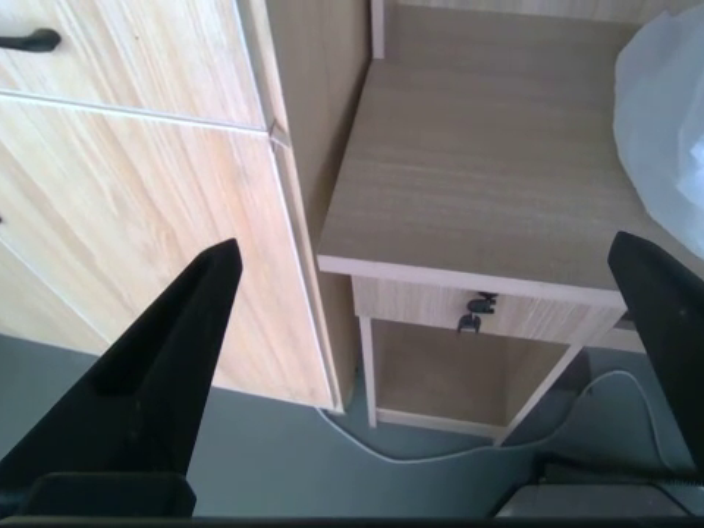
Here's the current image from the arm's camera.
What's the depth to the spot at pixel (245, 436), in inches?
The camera is 42.5 inches from the spot at pixel (245, 436).
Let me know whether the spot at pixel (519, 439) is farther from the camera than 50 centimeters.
yes
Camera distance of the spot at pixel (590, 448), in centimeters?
Maybe 102.5 centimeters.
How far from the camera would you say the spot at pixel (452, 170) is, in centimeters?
About 53.0 centimeters from the camera.
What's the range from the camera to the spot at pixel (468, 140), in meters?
0.557 meters or so.
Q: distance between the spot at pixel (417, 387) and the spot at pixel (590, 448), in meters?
It's about 0.412 meters.
